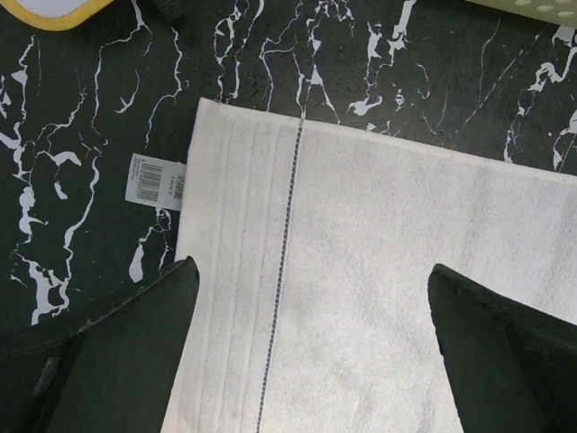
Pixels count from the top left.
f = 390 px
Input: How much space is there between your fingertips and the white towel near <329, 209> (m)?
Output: 0.11 m
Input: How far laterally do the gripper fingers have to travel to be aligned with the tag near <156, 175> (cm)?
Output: left: 10 cm
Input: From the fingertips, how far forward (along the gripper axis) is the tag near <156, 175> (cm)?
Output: 9 cm
